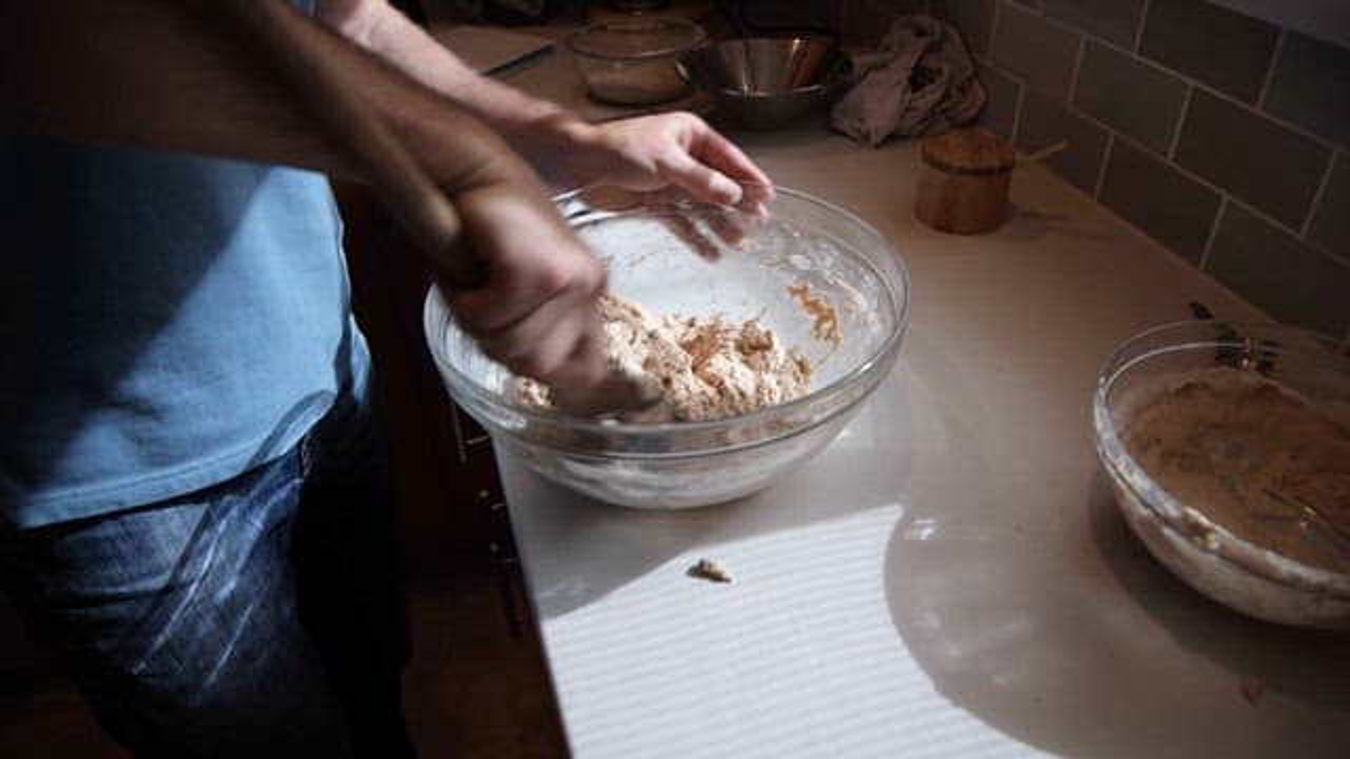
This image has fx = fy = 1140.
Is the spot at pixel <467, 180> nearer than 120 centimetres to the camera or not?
Yes
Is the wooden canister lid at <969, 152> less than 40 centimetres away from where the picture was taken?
No
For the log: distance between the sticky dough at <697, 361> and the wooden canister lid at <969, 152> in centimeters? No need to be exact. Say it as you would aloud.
Thirty-five centimetres
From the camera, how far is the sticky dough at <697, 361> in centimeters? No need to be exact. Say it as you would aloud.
Seventy-four centimetres
